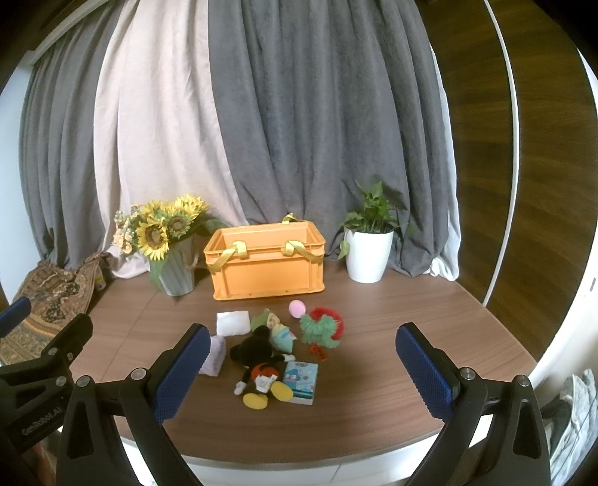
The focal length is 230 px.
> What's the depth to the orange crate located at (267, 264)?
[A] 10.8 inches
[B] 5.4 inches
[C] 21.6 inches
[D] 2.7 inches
C
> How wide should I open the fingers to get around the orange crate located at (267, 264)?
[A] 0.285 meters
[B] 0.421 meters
A
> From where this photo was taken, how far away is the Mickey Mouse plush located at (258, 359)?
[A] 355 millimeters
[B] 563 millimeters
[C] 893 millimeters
A
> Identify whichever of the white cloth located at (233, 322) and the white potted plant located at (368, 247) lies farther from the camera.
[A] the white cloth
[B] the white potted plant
B
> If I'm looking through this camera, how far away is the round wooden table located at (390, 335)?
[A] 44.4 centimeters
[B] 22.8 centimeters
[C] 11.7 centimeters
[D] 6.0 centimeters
A
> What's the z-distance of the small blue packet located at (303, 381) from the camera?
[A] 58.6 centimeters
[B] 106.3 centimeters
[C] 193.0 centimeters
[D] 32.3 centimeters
D
